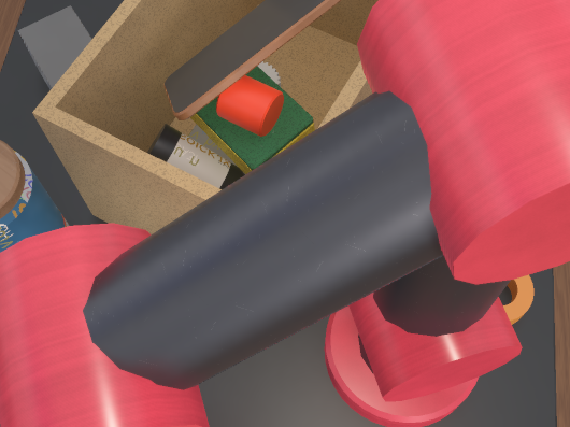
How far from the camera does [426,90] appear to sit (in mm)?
272

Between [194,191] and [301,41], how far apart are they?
31.9 centimetres

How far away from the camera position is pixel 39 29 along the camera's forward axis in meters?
0.70

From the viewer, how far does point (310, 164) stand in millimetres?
297

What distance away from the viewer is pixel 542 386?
0.61 m

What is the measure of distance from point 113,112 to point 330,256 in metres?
0.37

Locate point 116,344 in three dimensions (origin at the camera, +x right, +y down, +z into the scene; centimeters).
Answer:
(-7.5, 5.9, 32.6)

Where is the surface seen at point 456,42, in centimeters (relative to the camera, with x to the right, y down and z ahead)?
(6.1, -6.1, 26.5)

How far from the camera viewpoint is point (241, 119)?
566 millimetres

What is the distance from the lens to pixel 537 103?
0.806 feet

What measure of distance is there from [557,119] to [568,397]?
4.698 feet

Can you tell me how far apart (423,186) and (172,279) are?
0.11 m

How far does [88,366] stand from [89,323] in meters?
0.02

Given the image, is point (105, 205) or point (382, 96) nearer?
point (382, 96)

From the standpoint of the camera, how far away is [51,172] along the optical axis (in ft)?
2.31

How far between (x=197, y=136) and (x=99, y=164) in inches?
5.96

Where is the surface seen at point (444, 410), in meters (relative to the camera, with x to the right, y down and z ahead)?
(0.123, 0.152, 0.566)

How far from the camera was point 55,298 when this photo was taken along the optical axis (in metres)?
0.34

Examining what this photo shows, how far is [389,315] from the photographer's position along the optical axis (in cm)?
45.6
